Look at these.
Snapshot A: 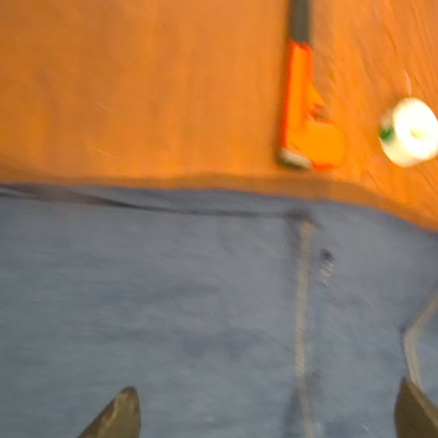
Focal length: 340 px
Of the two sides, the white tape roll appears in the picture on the right.
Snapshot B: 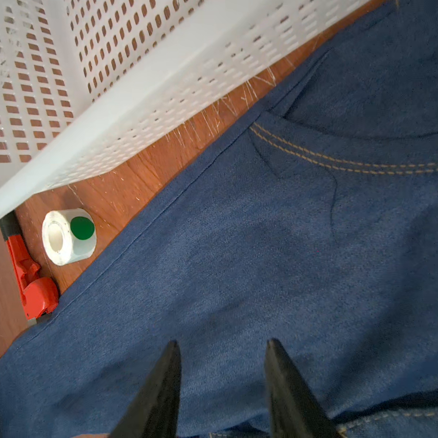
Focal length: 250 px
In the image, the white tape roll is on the left.
